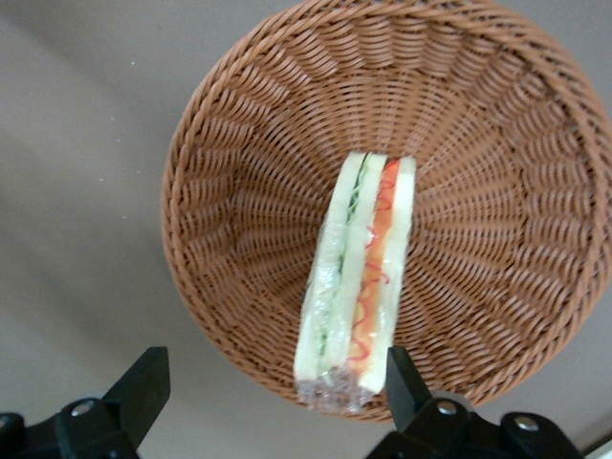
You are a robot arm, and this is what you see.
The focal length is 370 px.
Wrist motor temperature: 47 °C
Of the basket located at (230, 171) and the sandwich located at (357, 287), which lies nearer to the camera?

sandwich

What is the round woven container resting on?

It's resting on a plain grey surface.

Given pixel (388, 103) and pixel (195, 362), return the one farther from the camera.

pixel (195, 362)

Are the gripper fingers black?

Yes, they're black.

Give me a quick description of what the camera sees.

A wrapped white-bread sandwich lies in a round brown wicker basket on a grey surface, with black gripper fingers at the bottom edge.

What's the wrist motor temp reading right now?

47 °C

